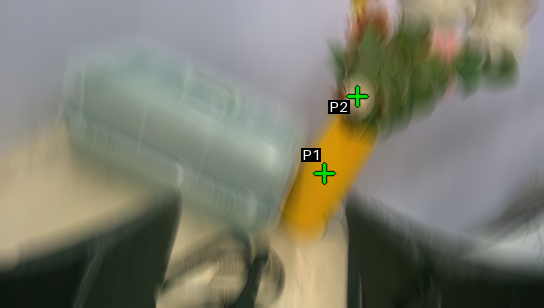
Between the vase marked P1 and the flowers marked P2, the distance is 178 millimetres.
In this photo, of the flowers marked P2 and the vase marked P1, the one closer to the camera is the flowers.
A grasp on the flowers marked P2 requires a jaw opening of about 44 millimetres.
